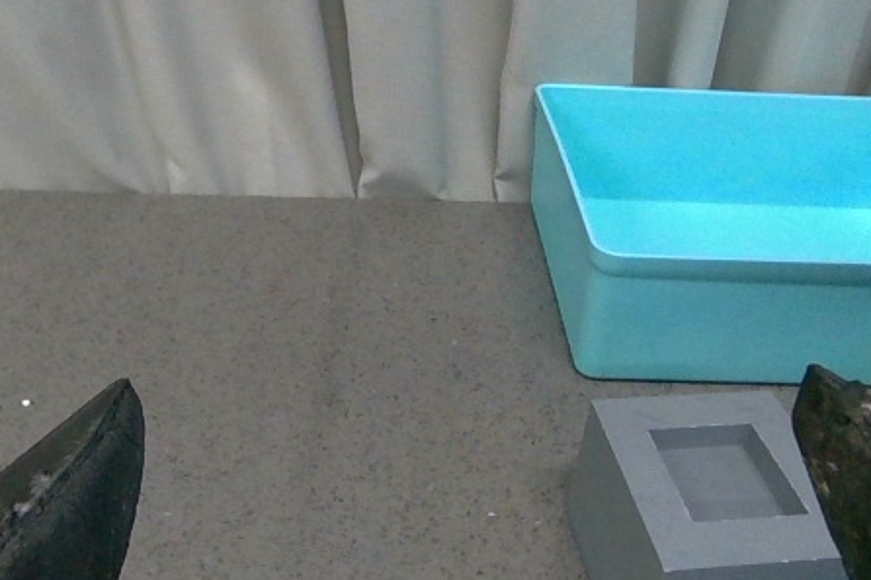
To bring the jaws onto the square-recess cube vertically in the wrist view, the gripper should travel seven inches down.
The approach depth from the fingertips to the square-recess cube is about five inches.
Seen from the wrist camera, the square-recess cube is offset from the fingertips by four inches to the right.
